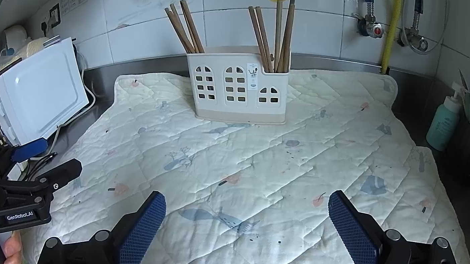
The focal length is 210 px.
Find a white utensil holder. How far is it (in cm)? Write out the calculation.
Position in the image: (230, 91)
Opposite edges: (191, 85), (287, 85)
Size in the image = 287 − 191 = 96 px
True size ≈ 18.7 cm
Depth = focal length × true size / size in the image = 210 × 18.7 / 96 = 40.9 cm
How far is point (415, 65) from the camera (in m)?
0.39
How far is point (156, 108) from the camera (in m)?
0.48
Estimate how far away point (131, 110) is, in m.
0.48
